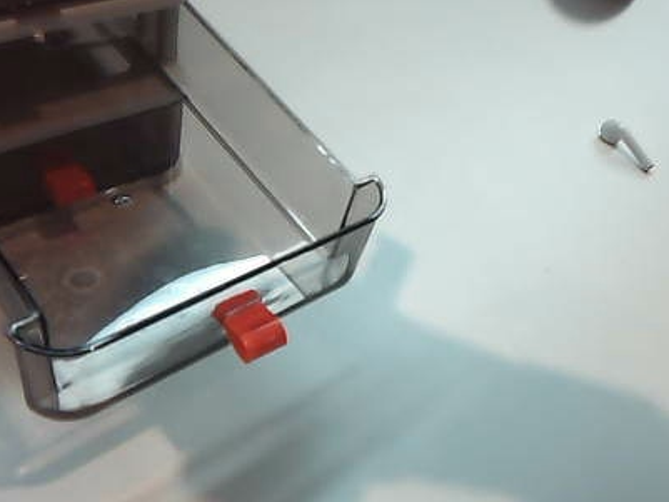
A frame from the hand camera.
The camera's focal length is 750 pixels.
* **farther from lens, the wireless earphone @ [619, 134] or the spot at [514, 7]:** spot at [514, 7]
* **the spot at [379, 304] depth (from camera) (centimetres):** 36.3
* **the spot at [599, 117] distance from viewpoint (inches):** 20.1
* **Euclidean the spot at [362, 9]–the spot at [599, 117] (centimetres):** 17.8
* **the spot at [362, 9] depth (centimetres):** 52.8
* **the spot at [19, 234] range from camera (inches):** 13.6
